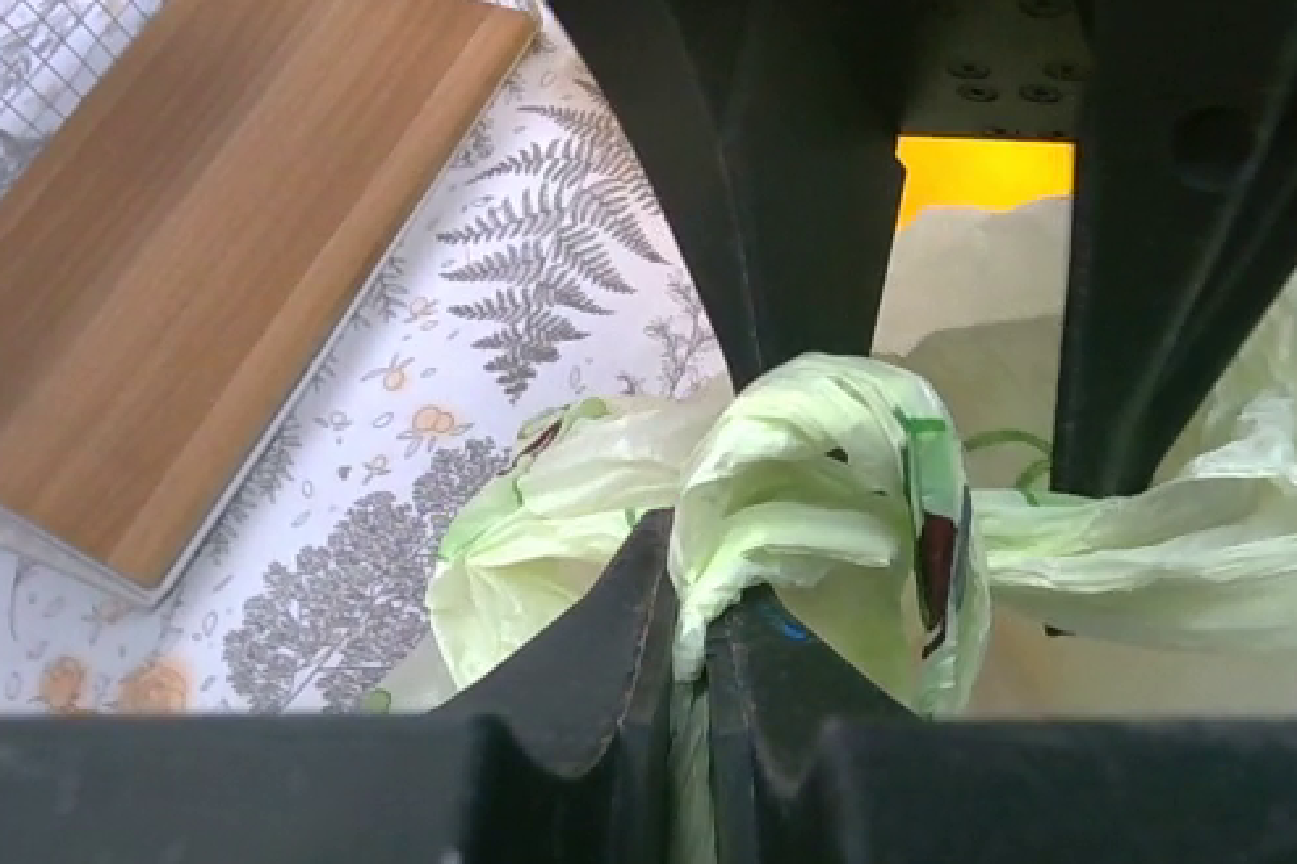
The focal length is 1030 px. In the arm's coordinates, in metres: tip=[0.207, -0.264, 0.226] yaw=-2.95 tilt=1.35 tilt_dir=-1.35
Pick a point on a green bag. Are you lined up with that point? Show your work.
Green bag: at (1248, 516)
Where the gripper would land, going straight down: (780, 762)
Offset right in the picture: about 0.076 m
Offset up in the picture: about -0.001 m
Picture right, in the arm's axes = (cos(yaw), sin(yaw)) = (cos(-2.95), sin(-2.95)) = (-0.982, -0.190)
Picture up, in the arm's axes = (-sin(yaw), cos(yaw)) = (0.190, -0.982)
Move = offset right * picture right + offset up * picture up = 0.076 * (-0.982, -0.190) + (-0.001) * (0.190, -0.982) = (-0.075, -0.013) m
New position = tip + move = (0.207, -0.264) + (-0.075, -0.013) = (0.132, -0.277) m
Distance to move = sqrt((-0.075)^2 + (-0.013)^2) = 0.076 m
Lined up (within 0.02 m)? 0.076 >= 0.02, so no
